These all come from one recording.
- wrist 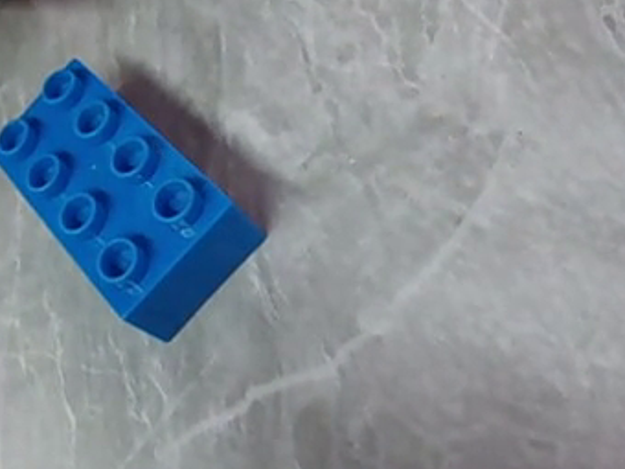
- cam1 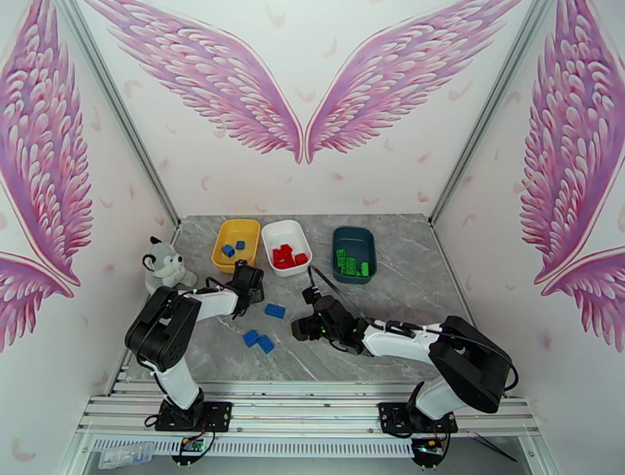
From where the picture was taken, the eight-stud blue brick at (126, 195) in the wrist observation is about 16.0 centimetres away.
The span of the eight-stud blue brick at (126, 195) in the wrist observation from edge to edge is 3.2 centimetres.
